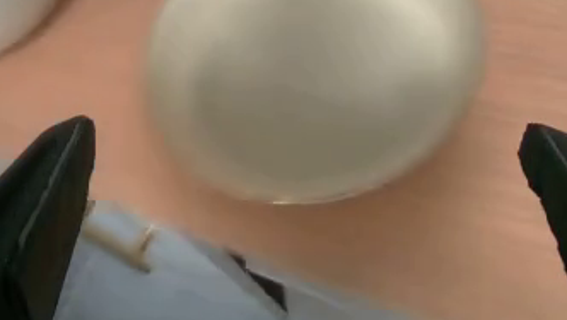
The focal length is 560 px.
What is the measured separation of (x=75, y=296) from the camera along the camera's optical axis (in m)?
1.048

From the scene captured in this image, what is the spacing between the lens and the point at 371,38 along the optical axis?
236mm

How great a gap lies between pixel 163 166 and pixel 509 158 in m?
0.138

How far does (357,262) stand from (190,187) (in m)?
0.076

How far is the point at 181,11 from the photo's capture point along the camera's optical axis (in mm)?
258

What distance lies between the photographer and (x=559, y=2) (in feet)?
0.745

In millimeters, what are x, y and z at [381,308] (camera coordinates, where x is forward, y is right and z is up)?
(203, 35, -54)

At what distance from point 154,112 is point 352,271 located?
0.108 m

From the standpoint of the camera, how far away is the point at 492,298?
0.195 meters

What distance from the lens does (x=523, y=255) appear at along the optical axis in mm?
196

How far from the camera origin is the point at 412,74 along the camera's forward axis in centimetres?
22.6

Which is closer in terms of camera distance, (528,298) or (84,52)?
(528,298)

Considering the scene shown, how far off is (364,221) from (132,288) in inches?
35.38

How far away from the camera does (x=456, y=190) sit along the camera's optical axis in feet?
0.682

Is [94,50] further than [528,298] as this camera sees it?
Yes

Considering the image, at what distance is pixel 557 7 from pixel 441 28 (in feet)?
0.151

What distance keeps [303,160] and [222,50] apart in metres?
0.066

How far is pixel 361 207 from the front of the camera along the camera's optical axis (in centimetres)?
21.6

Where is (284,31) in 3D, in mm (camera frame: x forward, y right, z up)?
(246, 0, 56)

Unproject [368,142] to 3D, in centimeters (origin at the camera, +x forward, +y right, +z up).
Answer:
(21.9, 3.3, 0.7)
